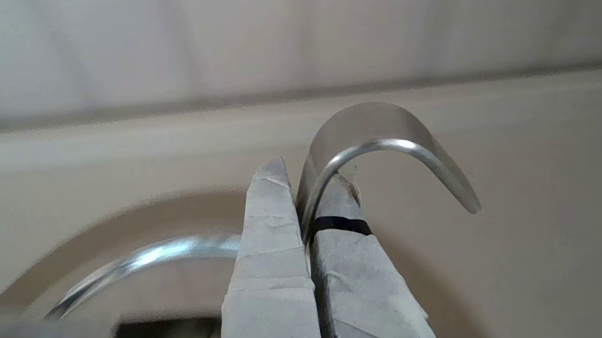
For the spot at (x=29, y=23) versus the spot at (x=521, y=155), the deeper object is the spot at (x=521, y=155).
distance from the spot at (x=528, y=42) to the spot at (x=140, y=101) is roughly 10.4 inches
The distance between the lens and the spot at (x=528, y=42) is 11.3 inches.
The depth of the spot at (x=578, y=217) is 10.5 inches.
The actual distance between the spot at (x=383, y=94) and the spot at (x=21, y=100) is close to 10.3 inches.
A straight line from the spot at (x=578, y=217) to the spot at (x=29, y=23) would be 14.0 inches long.
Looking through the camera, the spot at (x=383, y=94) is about 11.8 inches away.
